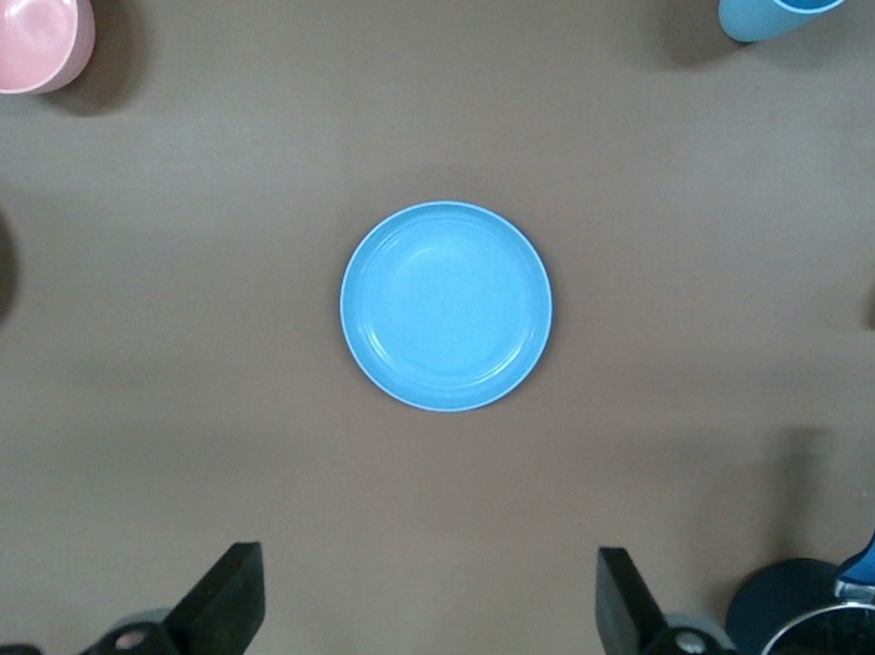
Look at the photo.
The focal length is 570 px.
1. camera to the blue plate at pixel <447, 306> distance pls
Roughly 21.7 in
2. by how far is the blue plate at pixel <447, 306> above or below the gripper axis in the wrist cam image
Up by 2.4 in
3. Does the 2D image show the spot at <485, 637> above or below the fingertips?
Below
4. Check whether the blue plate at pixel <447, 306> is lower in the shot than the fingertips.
No
